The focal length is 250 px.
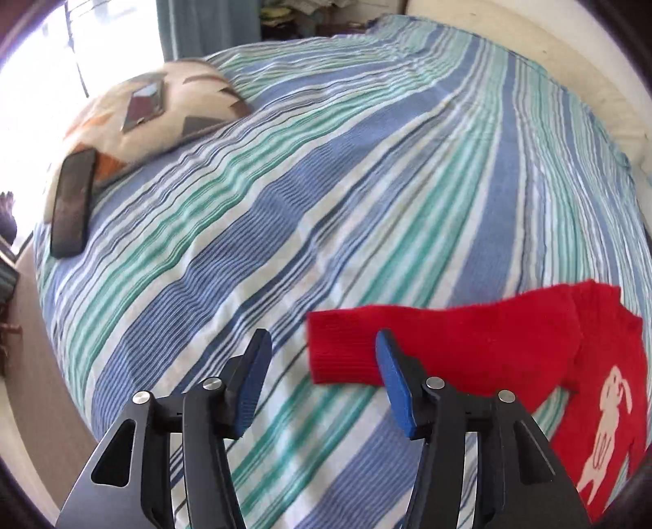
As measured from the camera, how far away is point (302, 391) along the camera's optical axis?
16.2 centimetres

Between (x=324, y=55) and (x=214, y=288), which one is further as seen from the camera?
(x=324, y=55)

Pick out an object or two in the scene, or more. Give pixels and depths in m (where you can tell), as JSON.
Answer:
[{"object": "patterned cushion", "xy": [150, 110], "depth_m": 0.265}, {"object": "phone", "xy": [71, 203]}]

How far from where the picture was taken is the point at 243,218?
0.226 m

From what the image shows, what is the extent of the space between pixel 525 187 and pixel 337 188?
31.9cm

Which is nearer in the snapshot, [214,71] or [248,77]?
[214,71]

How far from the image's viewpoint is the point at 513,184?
28.9cm

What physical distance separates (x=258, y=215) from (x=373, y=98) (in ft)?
1.076

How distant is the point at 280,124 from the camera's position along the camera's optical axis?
0.297m

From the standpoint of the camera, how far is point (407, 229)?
0.740 feet

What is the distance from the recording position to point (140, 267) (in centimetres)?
19.3

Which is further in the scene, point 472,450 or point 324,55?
point 324,55

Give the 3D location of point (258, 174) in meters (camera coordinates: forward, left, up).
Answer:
(0.250, 0.069, 0.103)

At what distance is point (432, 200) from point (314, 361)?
0.203 meters

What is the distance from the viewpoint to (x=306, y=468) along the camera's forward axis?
0.134 meters

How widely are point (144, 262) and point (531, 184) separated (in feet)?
1.805

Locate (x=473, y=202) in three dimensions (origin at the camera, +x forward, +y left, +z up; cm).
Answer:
(25.3, -17.9, 8.2)

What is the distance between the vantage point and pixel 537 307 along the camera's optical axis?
0.183m
